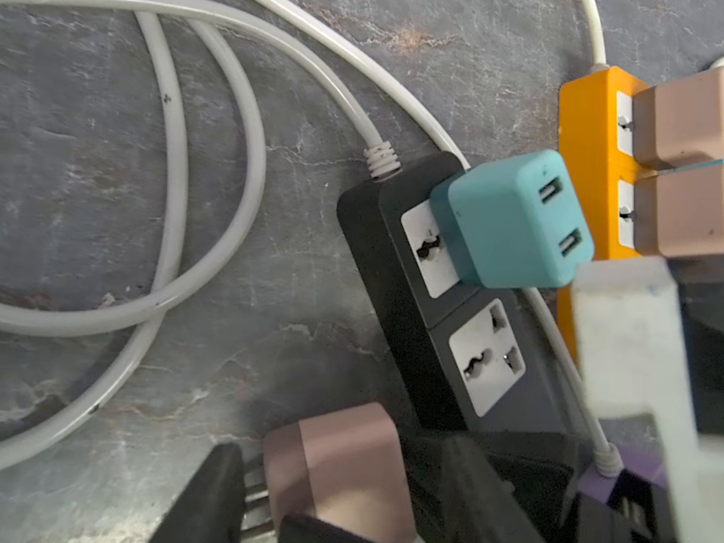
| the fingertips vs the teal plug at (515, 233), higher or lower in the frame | Lower. |
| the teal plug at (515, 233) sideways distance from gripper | Right by 6.2 cm. |
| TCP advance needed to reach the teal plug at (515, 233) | 7.3 cm. |
